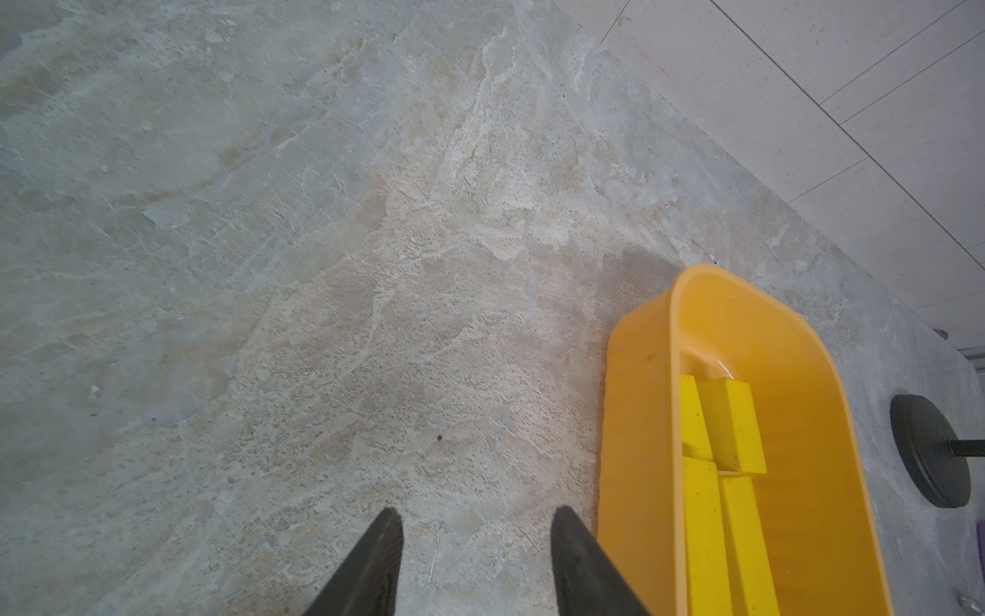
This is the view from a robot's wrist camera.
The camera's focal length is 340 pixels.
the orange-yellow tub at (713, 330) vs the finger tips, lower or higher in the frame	Higher
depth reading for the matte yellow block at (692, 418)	0.231 m
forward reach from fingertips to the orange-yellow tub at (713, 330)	0.166 m
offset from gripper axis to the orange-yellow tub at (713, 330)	Right 0.176 m and down 0.034 m
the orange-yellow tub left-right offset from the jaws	Right 0.176 m
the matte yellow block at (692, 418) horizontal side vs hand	Right
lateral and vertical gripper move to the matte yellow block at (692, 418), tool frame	Right 0.143 m and down 0.070 m
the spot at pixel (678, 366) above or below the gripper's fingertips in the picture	Above
